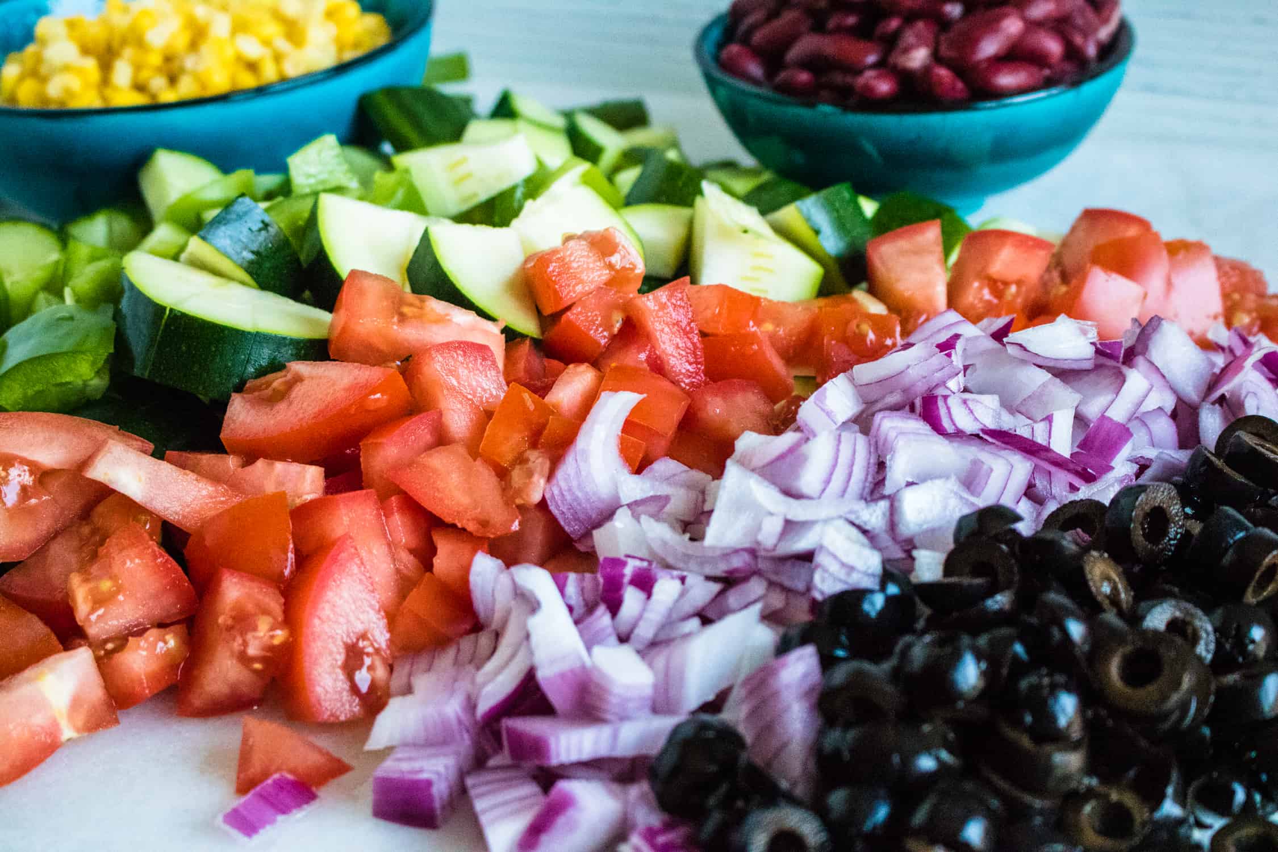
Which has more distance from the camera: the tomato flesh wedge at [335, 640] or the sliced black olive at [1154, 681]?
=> tomato flesh wedge
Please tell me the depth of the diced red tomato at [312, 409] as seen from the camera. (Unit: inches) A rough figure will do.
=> 10
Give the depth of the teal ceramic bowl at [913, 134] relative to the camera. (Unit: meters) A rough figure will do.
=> 0.34
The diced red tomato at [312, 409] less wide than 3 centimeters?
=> Yes
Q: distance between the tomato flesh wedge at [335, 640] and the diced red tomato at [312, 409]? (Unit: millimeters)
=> 44
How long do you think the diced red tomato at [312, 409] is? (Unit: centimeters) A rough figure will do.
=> 3
